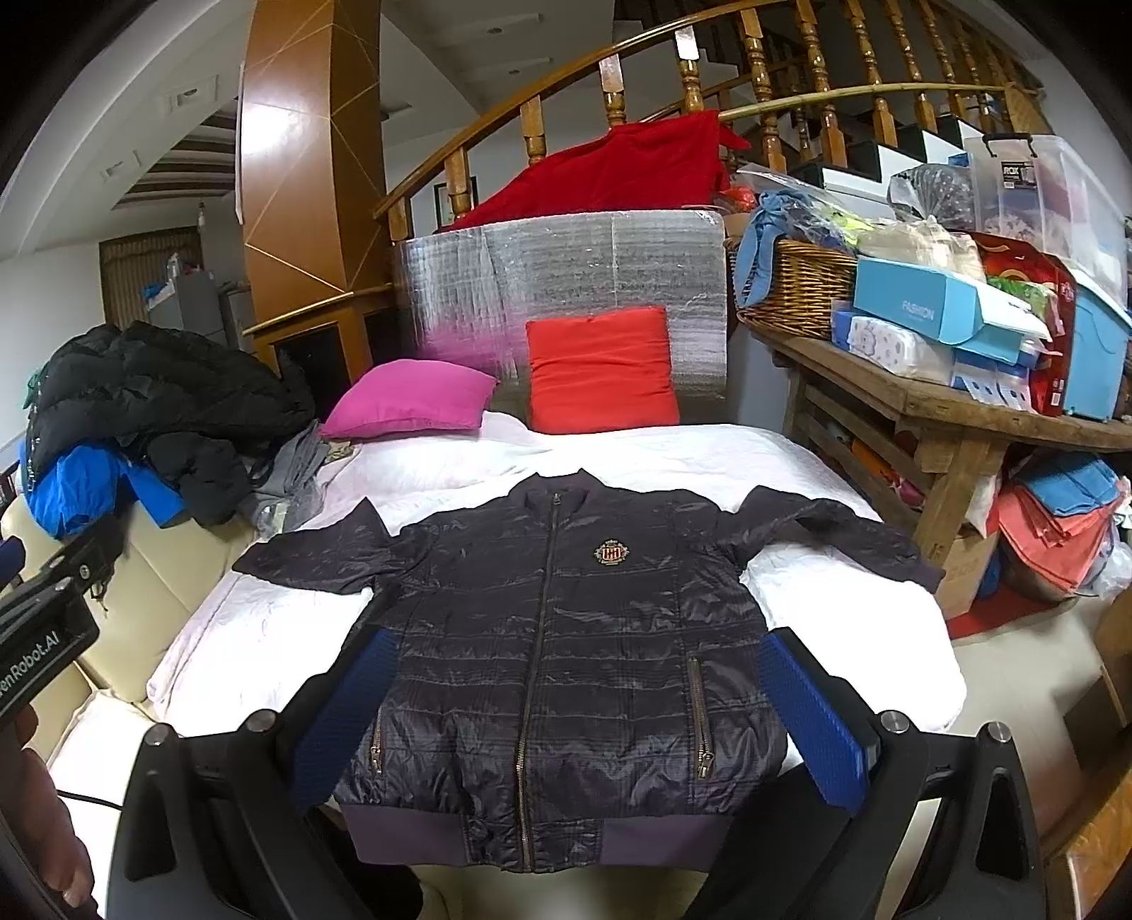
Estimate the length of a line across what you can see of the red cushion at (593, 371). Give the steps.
Real span ~ 39.0 cm
Edges: (531, 377), (670, 364)
Span in pixels = sqrt((670 - 531)**2 + (377 - 364)**2) = 140 px
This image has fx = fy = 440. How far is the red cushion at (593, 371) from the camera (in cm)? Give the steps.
Depth = focal length * real span / span in pixels = 440 * 39.0 / 140 = 122.6 cm
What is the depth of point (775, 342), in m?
0.987
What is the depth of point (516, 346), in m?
1.296
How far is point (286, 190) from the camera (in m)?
0.822
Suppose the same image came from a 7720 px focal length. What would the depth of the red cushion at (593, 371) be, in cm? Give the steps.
Depth = focal length * real span / span in pixels = 7720 * 39.0 / 140 = 2150.6 cm
